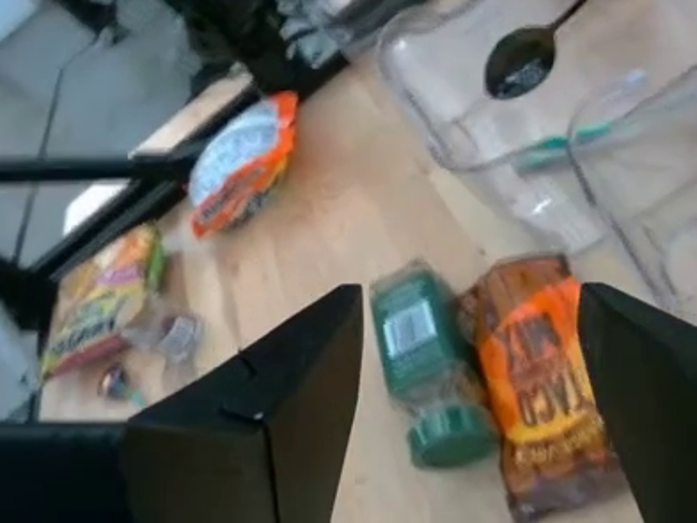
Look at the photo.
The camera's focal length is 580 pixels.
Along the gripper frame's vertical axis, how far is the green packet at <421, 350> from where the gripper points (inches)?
4.7 down

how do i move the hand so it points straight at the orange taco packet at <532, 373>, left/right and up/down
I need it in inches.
1.9 right; 4.7 down

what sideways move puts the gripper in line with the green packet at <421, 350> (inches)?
0.3 left

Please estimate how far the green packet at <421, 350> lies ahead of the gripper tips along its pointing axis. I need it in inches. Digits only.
6.3

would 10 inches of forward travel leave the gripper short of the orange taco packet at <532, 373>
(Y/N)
N

